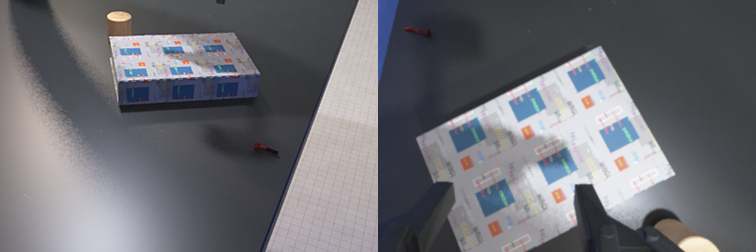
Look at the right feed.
the bolt sideways correction (millimeters): left: 111
the book from gripper fingertips (millimeters): 72
EE vertical move in image to aim at the bolt: up
the bolt ahead of fingertips along the gripper's pointing direction (millimeters): 151
